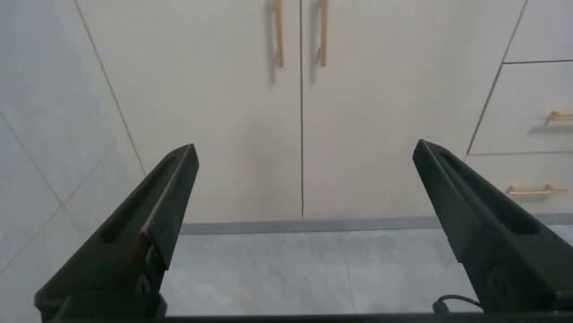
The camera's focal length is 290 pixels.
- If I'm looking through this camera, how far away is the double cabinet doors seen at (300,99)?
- About 24.1 in
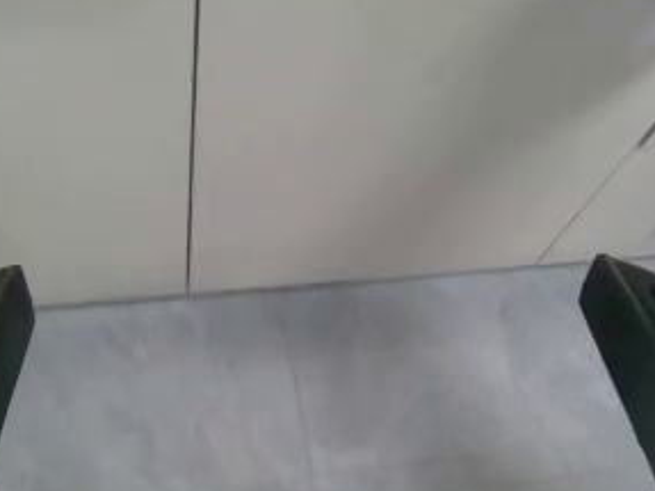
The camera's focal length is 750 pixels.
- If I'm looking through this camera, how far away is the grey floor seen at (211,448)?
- About 30.9 in
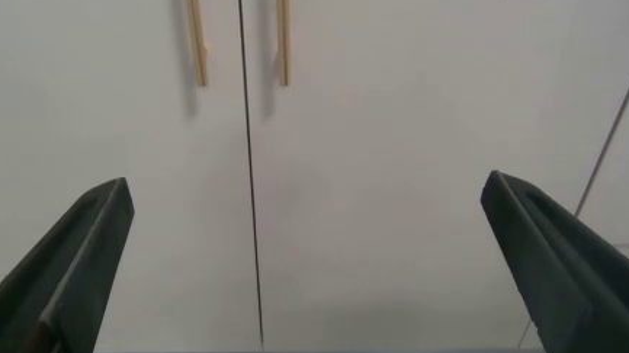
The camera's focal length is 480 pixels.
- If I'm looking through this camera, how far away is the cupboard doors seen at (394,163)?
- About 21.7 in
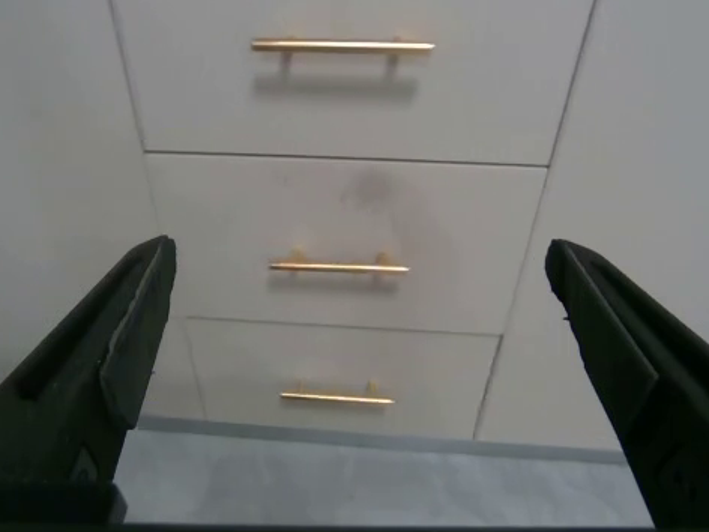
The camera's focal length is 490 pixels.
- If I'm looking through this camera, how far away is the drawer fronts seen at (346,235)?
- About 22.0 in
